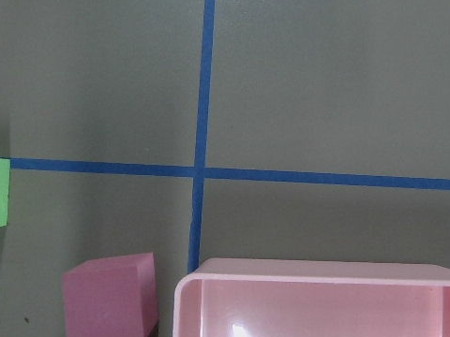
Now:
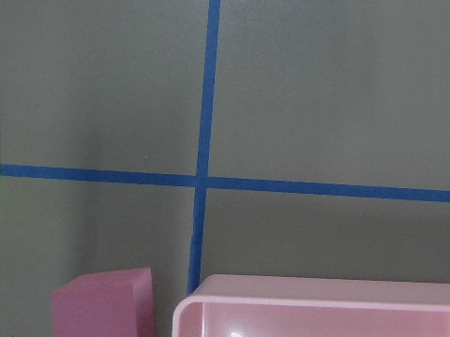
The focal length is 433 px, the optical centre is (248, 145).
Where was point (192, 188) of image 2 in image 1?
[191, 178]
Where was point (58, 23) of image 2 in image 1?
[62, 25]
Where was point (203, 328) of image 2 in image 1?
[203, 308]
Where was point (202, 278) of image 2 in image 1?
[201, 262]
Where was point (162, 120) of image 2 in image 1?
[162, 115]
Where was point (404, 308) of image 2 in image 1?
[385, 283]
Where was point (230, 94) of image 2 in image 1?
[225, 89]
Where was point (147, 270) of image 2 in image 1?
[150, 254]
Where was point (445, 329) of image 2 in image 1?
[428, 306]
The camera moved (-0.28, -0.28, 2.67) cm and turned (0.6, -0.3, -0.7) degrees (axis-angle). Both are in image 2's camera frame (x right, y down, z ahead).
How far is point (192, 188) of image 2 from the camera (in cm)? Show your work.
Same point in image 1: (191, 178)
Lens distortion: small
Corrected for the turn = (191, 178) rotated by (-0.6, 0.3, 0.7) degrees = (193, 182)
Disparity in y = 182 - 188 = -6 px, too small to triangulate
Depth by eye ≈ 38.2 cm
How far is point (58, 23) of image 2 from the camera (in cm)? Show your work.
Same point in image 1: (62, 25)
Lens distortion: small
Corrected for the turn = (62, 25) rotated by (-0.6, 0.3, 0.7) degrees = (67, 28)
Disparity in x = 67 - 58 = 9 px, too small to triangulate
Depth by eye ≈ 38.7 cm
